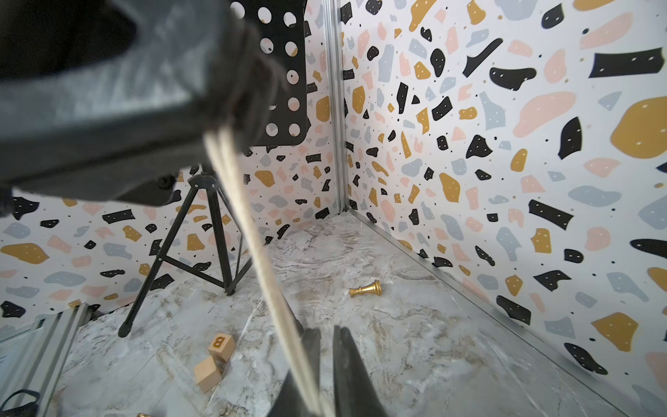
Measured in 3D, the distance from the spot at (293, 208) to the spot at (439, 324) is 0.496 meters.
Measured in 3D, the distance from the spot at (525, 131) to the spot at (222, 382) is 0.597 meters.
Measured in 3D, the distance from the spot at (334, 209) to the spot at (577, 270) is 0.608 meters.
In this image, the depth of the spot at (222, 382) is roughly 0.381 meters.
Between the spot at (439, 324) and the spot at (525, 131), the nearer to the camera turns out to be the spot at (525, 131).
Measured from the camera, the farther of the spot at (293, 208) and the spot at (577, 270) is the spot at (293, 208).
